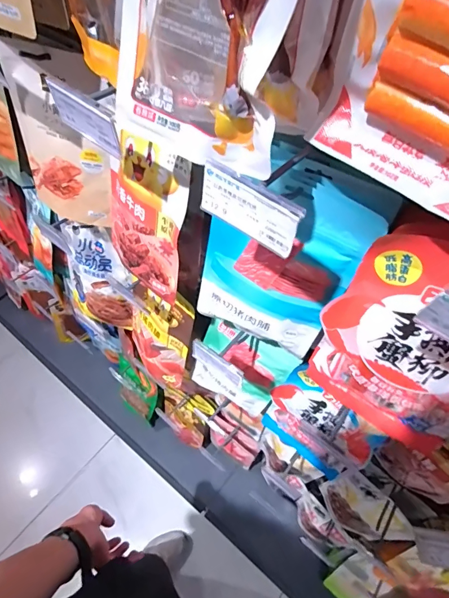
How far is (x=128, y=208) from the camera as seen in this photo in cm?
47.9

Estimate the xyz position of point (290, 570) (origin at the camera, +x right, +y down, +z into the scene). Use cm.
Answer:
(20.5, 84.6, 115.9)

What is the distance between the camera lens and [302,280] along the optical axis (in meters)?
0.411

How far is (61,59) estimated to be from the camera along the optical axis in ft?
1.519

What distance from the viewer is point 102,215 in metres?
0.578

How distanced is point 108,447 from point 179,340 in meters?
0.992

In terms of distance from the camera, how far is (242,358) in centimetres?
65.5

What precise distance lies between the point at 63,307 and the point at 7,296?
431 mm

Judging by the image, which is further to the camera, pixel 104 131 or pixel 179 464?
pixel 179 464

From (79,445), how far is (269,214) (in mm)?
1804

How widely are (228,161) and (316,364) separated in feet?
0.971

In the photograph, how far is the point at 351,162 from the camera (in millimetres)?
282

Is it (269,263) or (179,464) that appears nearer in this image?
(269,263)

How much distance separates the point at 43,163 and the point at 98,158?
0.323ft

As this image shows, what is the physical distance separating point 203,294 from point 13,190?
60.7cm

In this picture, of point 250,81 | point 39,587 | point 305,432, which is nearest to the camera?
point 250,81

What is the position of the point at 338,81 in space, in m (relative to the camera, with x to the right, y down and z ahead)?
(0.083, -0.158, 0.270)

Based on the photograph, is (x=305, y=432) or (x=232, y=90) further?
(x=305, y=432)

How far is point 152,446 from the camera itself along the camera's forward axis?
1.332 metres

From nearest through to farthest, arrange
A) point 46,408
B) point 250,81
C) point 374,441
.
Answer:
point 250,81, point 374,441, point 46,408

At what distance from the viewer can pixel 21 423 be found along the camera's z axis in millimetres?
1714

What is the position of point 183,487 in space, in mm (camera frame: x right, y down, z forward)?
(-139, 642, 1266)

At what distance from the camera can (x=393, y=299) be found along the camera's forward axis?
14.25 inches
